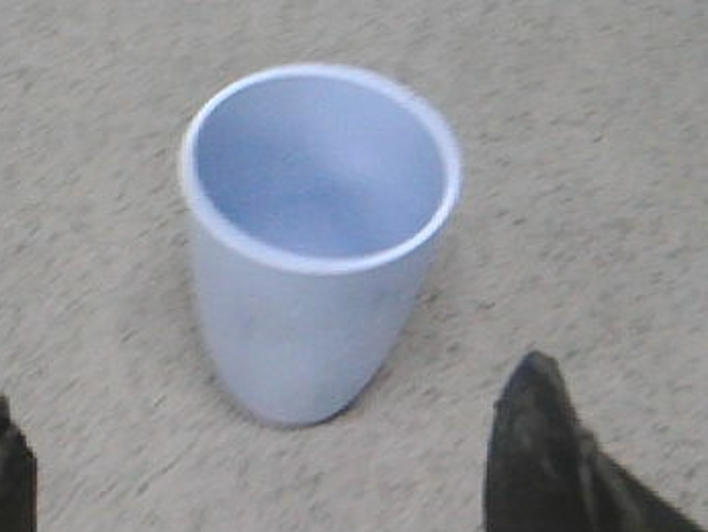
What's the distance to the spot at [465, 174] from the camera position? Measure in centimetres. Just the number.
43.5
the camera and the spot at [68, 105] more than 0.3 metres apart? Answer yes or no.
Yes.
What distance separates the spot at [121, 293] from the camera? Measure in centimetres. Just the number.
37.5
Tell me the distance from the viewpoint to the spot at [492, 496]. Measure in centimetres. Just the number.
11.4
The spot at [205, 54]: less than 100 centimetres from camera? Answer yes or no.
Yes.
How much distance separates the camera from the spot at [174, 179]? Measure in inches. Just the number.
16.3
